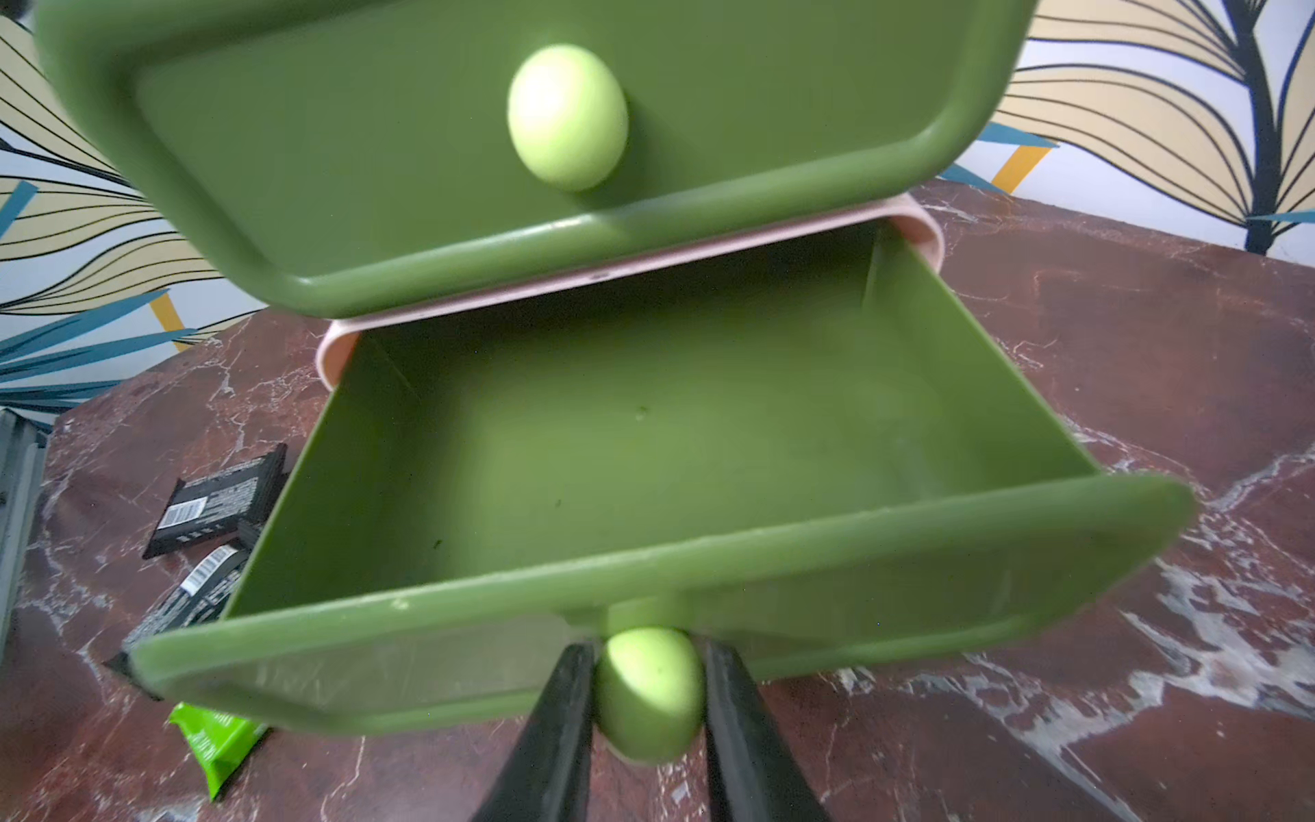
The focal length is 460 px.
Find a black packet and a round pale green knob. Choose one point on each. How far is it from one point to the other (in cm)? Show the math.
Black packet: at (235, 494), depth: about 29.3 cm
Round pale green knob: at (568, 118), depth: about 8.7 cm
Difference in the image plane: about 26.8 cm
Depth difference = 29.3 - 8.7 = 20.6 cm
Total distance = sqrt(difference in the image plane^2 + depth difference^2) = sqrt(26.8^2 + 20.6^2) = 33.8 cm
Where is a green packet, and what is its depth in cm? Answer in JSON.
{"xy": [221, 734], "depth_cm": 20.2}
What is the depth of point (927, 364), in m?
0.134
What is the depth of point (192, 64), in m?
0.089
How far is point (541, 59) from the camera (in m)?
0.088
